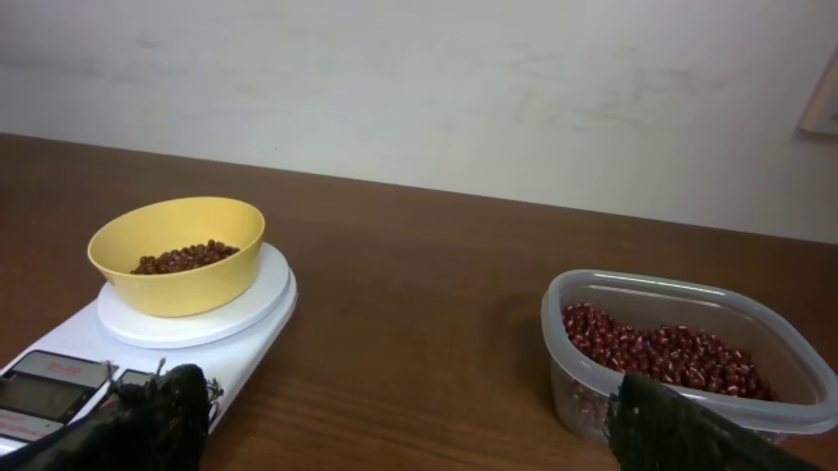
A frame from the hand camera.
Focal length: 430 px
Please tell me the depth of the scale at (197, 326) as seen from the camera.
Approximately 30.1 centimetres.

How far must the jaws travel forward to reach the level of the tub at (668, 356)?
Approximately 16.5 centimetres.

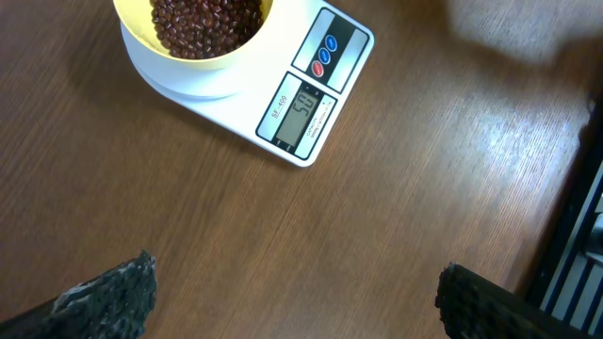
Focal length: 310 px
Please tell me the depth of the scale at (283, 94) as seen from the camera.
Approximately 28.6 centimetres.

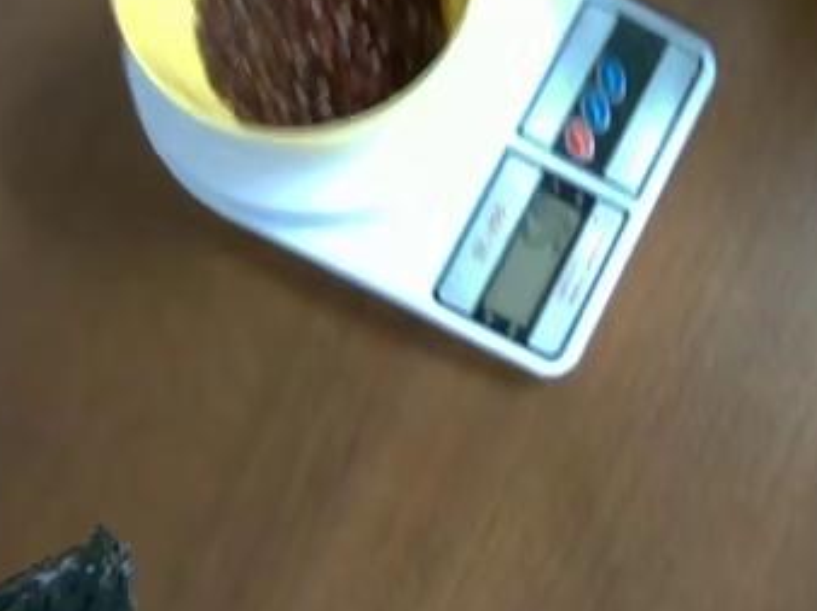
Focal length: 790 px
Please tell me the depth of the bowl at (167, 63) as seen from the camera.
Approximately 26.4 centimetres.

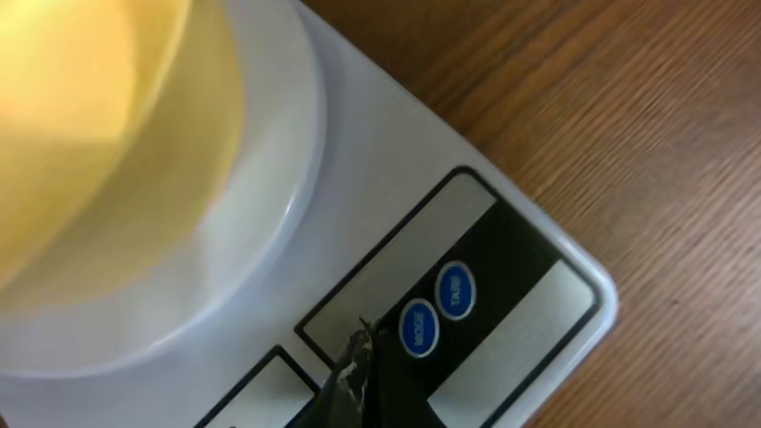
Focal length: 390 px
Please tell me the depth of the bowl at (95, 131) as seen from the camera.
Approximately 10.7 centimetres.

